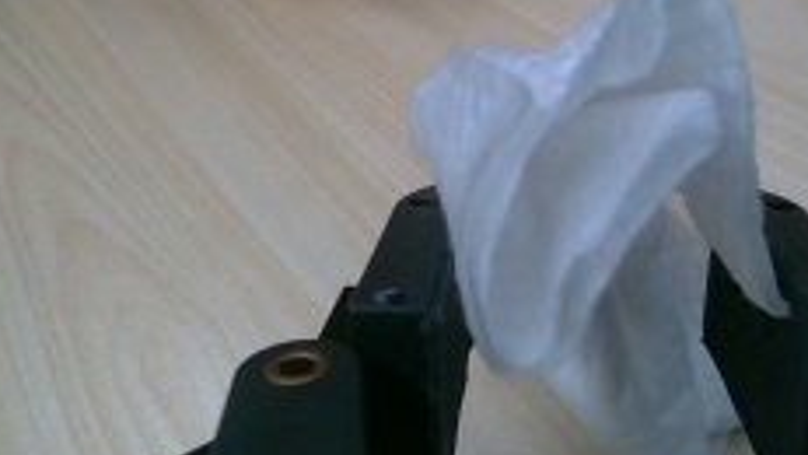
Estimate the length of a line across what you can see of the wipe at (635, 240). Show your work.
Physical size ~ 3.1 cm
Opposite edges: (462, 291), (758, 205)
Size in the image = sqrt((758 - 462)**2 + (291 - 205)**2) = 308 px
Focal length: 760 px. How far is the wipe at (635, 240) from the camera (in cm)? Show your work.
Distance = focal length * physical size / size in the image = 760 * 3.1 / 308 = 7.6 cm
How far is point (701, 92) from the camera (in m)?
0.07
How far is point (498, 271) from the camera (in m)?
0.07
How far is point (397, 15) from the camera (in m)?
0.22
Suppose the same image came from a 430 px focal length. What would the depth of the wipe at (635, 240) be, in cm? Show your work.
Distance = focal length * physical size / size in the image = 430 * 3.1 / 308 = 4.3 cm
